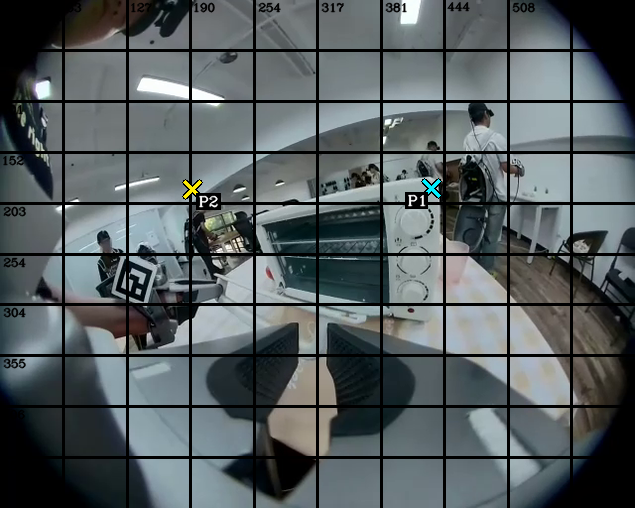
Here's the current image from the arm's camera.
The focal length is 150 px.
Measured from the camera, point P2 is 12 ft away.
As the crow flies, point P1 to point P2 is 18 ft.
